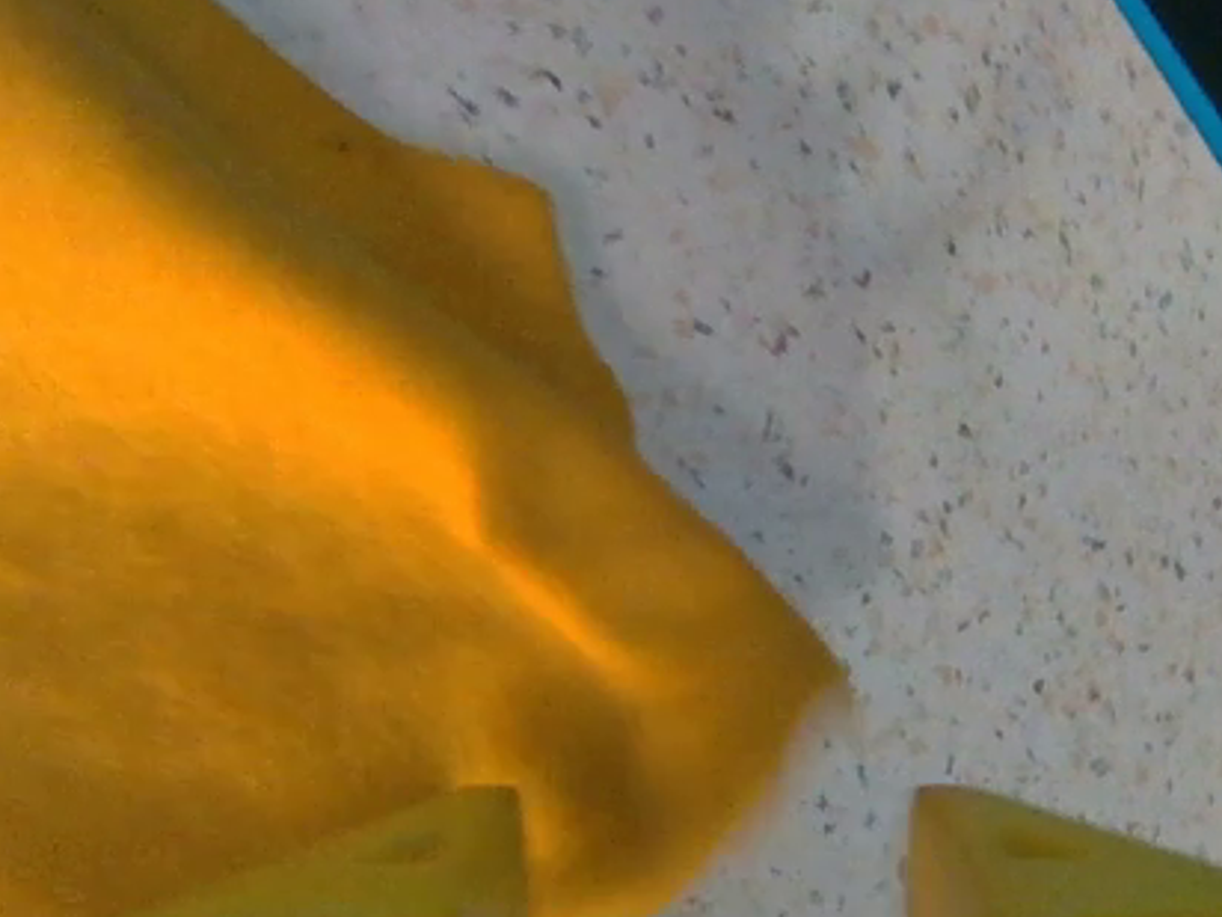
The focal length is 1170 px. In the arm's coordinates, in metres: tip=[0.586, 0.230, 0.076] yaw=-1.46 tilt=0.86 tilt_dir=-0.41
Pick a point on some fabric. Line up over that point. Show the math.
Fabric: pixel (209, 514)
Going straight down, the gripper lands at: (482, 805)
Error right in the image ~ -0.035 m
Error up in the image ~ 0.032 m
Image right, in the arm's axes = (cos(yaw), sin(yaw)) = (cos(-1.46), sin(-1.46)) = (0.111, -0.994)
Image up, in the arm's axes = (-sin(yaw), cos(yaw)) = (0.994, 0.111)
Move = error right * image right + error up * image up = -0.035 * (0.111, -0.994) + 0.032 * (0.994, 0.111) = (0.028, 0.038) m
New position = tip + move = (0.586, 0.230) + (0.028, 0.038) = (0.614, 0.268) m
Length of the move = sqrt(0.028**2 + 0.038**2) = 0.047 m
Lined up already (within 0.02 m)? 0.047 >= 0.02, so no
